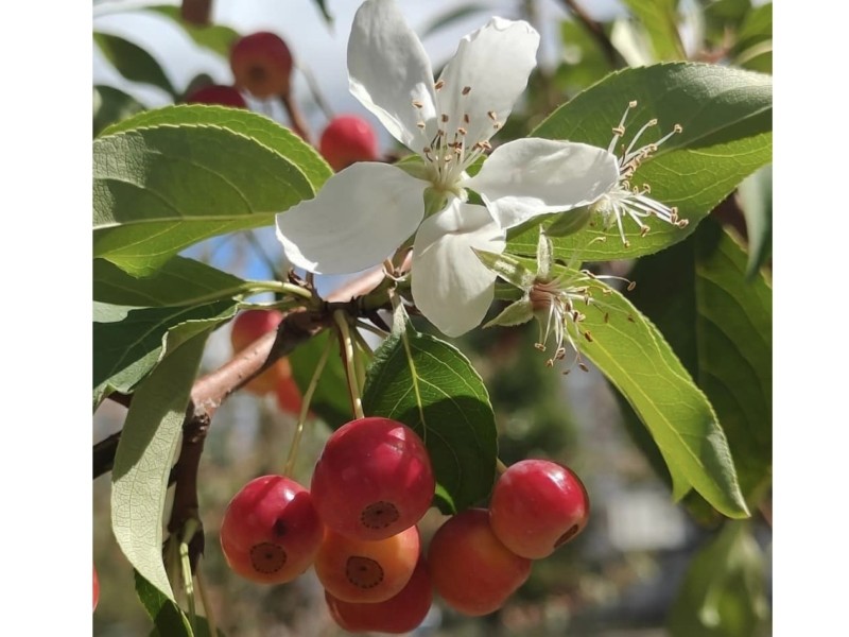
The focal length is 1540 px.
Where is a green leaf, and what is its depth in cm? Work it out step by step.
Position in the image: (717, 339)
Opposite edges: (686, 241), (768, 481)
Span in the image = √((768 - 686)² + (481 - 241)²) = 254 px
Real span ≈ 4.5 cm
Distance from the camera = focal length · real span / span in the image = 1540 · 4.5 / 254 = 27.3 cm
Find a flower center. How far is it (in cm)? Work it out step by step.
Position in the image: (452, 140)
Opposite edges: (447, 192), (462, 87)
Span in the image = √((462 - 447)² + (192 - 87)²) = 106 px
Real span ≈ 1.4 cm
Distance from the camera = focal length · real span / span in the image = 1540 · 1.4 / 106 = 20.3 cm
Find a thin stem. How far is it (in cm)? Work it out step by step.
Position in the image: (306, 409)
Opposite edges: (284, 475), (329, 339)
Span in the image = √((329 - 284)² + (475 - 339)²) = 143 px
Real span ≈ 1.9 cm
Distance from the camera = focal length · real span / span in the image = 1540 · 1.9 / 143 = 20.5 cm
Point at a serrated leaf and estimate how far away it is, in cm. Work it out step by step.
Position in the image: (681, 158)
Opposite edges: (512, 252), (770, 78)
Span in the image = √((770 - 512)² + (252 - 78)²) = 311 px
Real span ≈ 4.3 cm
Distance from the camera = focal length · real span / span in the image = 1540 · 4.3 / 311 = 21.3 cm
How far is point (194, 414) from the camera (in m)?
0.206
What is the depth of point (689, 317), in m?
0.276
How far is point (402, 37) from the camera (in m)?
0.202
